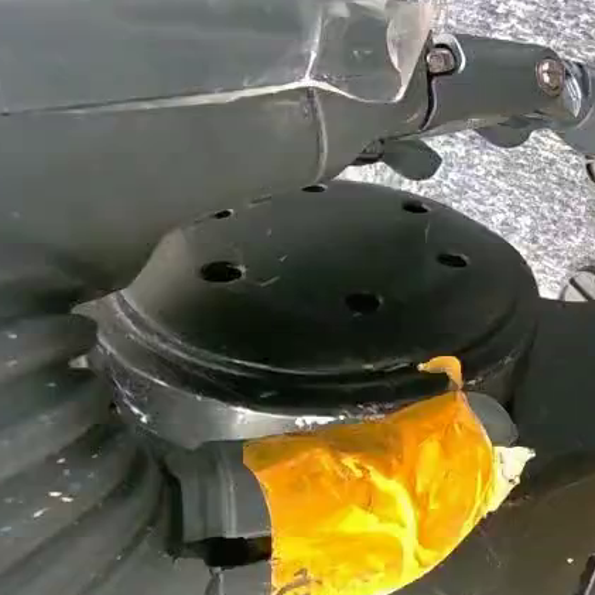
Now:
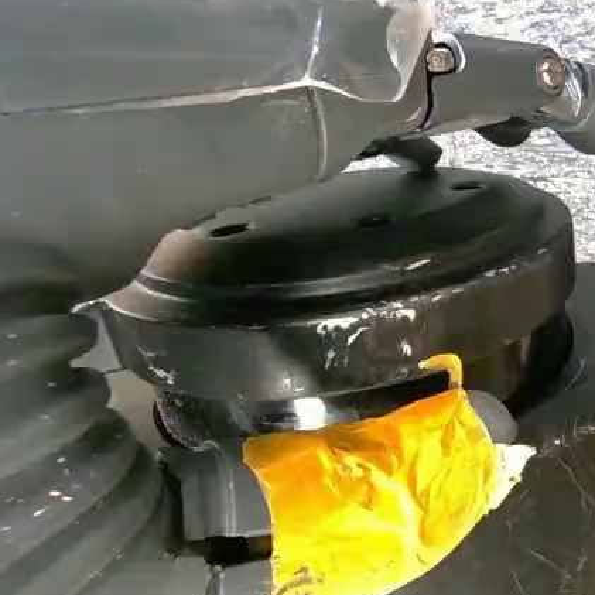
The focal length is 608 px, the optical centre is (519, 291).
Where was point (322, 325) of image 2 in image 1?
[303, 422]
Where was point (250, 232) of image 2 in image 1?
[241, 280]
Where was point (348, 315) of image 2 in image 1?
[327, 417]
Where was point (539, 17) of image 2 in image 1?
out of view
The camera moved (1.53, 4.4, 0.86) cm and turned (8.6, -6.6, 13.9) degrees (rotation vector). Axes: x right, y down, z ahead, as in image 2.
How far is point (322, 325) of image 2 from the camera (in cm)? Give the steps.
Match in image 1: (303, 422)
Lens distortion: small
Corrected for the turn = (303, 422) rotated by (-8.6, 6.6, -13.9) degrees = (419, 557)
Shift in y = 557 − 325 = 232 px
Pixels from centre = 557 − 291 = 266 px
Depth = (focal length × move down − pixels from centre × move ahead) ÷ shift = (608 × 4.4 − 266 × 0.86) ÷ 232 = (2675.2 − 228.76) ÷ 232 = 2446.44 ÷ 232 = 10.5 cm
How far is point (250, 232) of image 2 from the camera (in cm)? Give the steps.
Match in image 1: (241, 280)
Lens distortion: small
Corrected for the turn = (241, 280) rotated by (-8.6, 6.6, -13.9) degrees = (334, 427)
Shift in y = 427 − 232 = 195 px
Pixels from centre = 427 − 291 = 136 px
Depth = (focal length × move down − pixels from centre × move ahead) ÷ shift = (608 × 4.4 − 136 × 0.86) ÷ 195 = (2675.2 − 116.96) ÷ 195 = 2558.24 ÷ 195 = 13.1 cm
